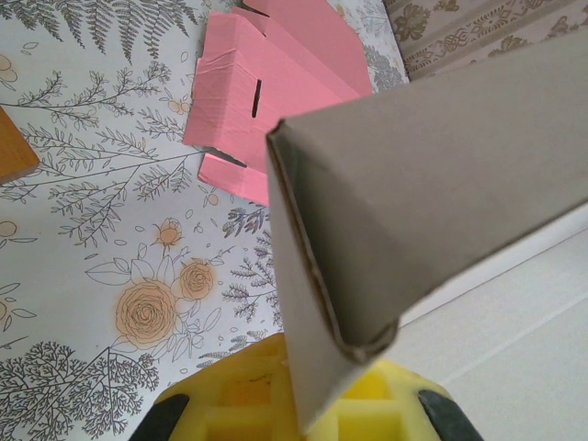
estimated 3D distance, the spot at pixel x=101, y=299 to the spot at pixel x=138, y=420: 0.075 metres
estimated 3D distance, the spot at pixel x=245, y=225 to the spot at pixel x=194, y=145: 0.077 metres
estimated 3D distance, the spot at pixel x=236, y=147 to the spot at pixel x=190, y=68: 0.079 metres
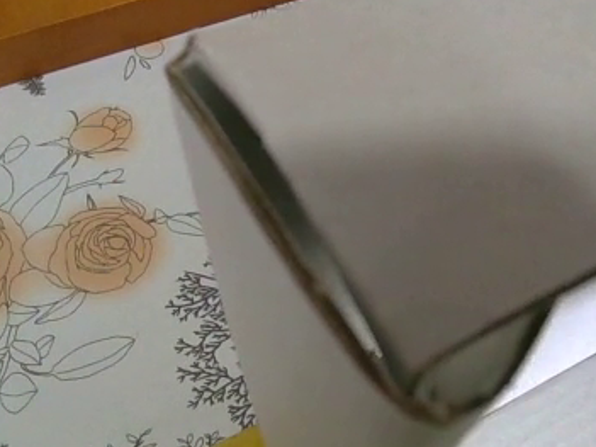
estimated 3D distance, the spot at pixel x=111, y=123 to the spot at pixel x=31, y=73: 0.033 metres
estimated 3D distance, the spot at pixel x=511, y=308 to the spot at pixel x=413, y=272: 0.007 metres
estimated 3D distance, the spot at pixel x=85, y=373 to the spot at pixel x=151, y=381: 0.016 metres
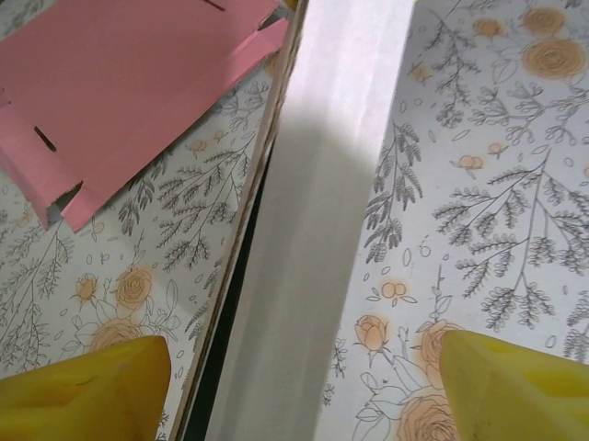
estimated 3D distance, the spot at pixel x=172, y=307 to the spot at pixel x=488, y=402: 0.202 metres
estimated 3D distance, the spot at pixel x=250, y=73 to the spot at pixel x=546, y=137: 0.232 metres
estimated 3D distance, the spot at pixel x=456, y=223 to the spot at pixel x=375, y=121: 0.155 metres
